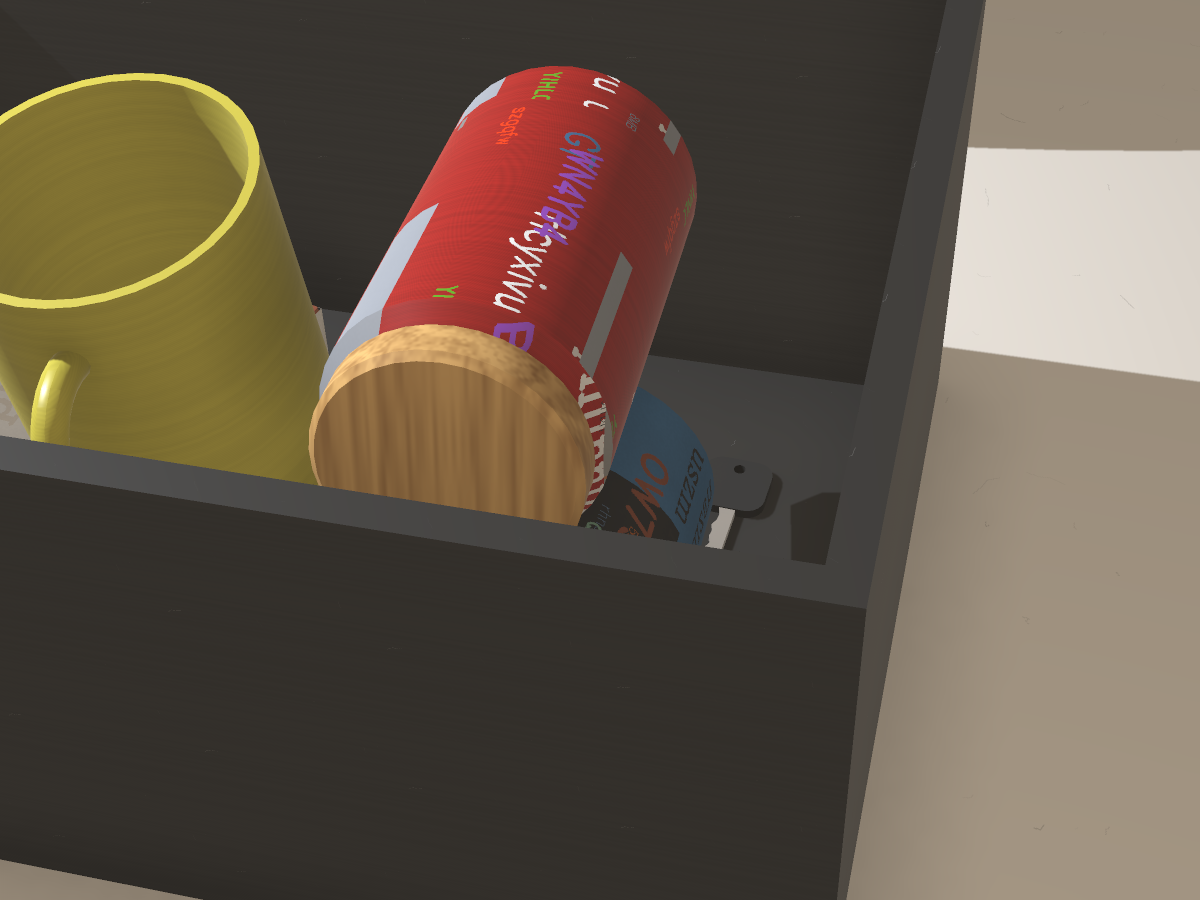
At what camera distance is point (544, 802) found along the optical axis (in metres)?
0.509

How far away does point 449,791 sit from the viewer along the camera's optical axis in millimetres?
516

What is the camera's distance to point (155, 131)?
1.932 feet

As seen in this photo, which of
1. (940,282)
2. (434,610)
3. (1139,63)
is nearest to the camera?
(434,610)

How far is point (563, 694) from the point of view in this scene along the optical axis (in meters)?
0.477

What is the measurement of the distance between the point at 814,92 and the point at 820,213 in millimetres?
48

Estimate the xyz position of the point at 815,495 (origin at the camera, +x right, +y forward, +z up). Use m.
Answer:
(0.072, 0.687, -0.015)

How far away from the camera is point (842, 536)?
17.57 inches

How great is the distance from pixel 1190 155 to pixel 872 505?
0.429 metres

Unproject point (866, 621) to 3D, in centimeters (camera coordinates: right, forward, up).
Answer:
(5.7, 44.0, -3.7)

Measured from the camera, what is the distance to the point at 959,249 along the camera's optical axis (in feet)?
2.566

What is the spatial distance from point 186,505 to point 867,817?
239 mm

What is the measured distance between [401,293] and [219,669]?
0.103 meters

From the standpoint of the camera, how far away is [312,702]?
0.503 meters

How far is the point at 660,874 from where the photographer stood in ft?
1.704

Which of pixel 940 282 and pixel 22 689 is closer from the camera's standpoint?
pixel 22 689

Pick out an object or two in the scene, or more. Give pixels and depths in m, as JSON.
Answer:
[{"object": "key", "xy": [736, 494], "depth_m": 0.684}, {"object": "mug", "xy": [178, 331], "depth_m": 0.536}]

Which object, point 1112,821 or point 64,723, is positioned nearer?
point 64,723
